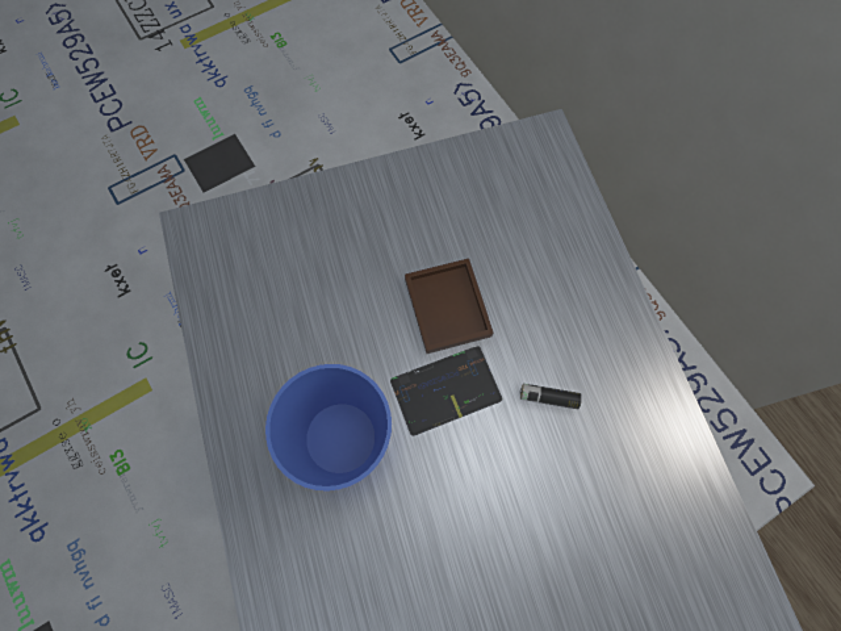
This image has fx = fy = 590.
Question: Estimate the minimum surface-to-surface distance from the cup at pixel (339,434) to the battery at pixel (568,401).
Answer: approx. 12.2 cm

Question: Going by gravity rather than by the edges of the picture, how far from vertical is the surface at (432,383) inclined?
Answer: approx. 90 degrees

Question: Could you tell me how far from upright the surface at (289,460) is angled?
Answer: approx. 10 degrees

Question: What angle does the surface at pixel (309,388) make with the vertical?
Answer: approx. 10 degrees

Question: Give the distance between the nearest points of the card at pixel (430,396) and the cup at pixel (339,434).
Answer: approx. 2.4 cm

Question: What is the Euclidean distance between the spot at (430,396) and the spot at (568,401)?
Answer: approx. 11.7 cm

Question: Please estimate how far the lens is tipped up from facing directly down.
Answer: approx. 19 degrees

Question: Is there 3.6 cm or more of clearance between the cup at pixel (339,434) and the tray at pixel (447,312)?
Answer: yep

